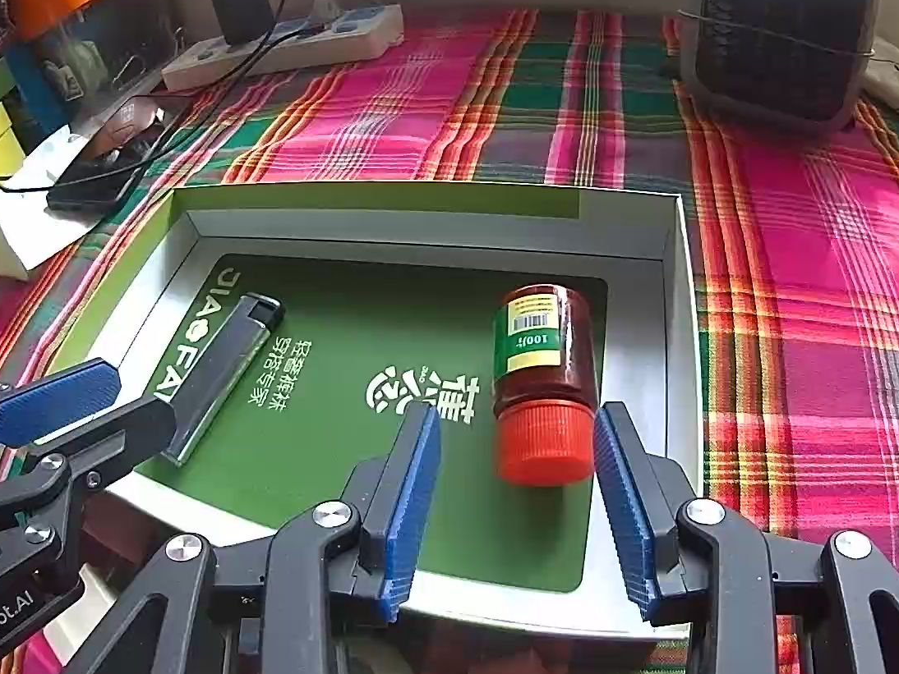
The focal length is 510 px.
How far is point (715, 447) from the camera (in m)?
0.152
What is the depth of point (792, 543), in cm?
7.1
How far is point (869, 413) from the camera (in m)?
0.152
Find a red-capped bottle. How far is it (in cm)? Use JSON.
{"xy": [546, 381], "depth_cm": 13.7}
